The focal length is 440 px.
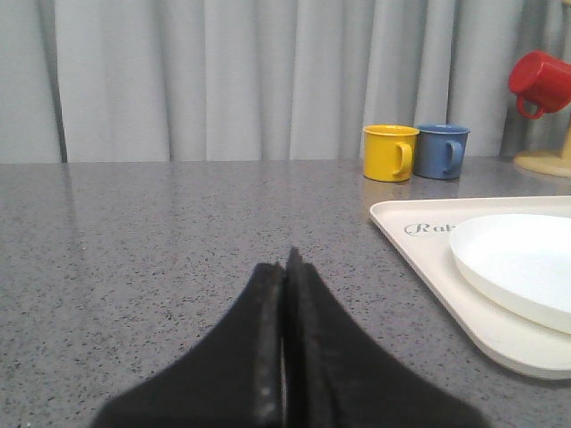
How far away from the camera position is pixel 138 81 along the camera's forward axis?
2.134ft

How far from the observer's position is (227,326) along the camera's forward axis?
86 mm

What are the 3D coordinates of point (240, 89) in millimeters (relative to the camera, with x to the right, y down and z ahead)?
(-69, -193, 672)

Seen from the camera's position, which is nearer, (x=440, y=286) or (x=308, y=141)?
(x=440, y=286)

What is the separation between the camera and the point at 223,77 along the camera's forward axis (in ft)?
2.170

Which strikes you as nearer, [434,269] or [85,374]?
[85,374]

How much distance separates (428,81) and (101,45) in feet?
1.646

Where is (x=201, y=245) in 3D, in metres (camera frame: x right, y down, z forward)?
(-0.077, 0.029, 0.404)

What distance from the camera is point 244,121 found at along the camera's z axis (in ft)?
2.270

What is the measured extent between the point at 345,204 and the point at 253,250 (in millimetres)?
164

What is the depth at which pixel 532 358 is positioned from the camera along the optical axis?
10.16 inches

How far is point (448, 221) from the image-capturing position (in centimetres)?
46.2

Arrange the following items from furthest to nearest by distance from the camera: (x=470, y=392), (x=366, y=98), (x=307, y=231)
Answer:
(x=366, y=98) → (x=307, y=231) → (x=470, y=392)

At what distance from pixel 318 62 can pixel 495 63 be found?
291 mm

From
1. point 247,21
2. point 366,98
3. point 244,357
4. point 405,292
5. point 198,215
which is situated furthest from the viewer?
point 366,98

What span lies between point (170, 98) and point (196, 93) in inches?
1.61

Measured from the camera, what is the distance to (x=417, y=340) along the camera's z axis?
27.6 cm

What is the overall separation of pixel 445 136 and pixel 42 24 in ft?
1.939

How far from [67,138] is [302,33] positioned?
0.390 metres

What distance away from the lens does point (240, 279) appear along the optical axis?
34.4 centimetres

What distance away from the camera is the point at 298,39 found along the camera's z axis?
653 mm

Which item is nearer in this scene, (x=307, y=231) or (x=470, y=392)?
(x=470, y=392)

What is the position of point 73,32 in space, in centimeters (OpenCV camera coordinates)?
(-30.0, -25.7, 61.7)
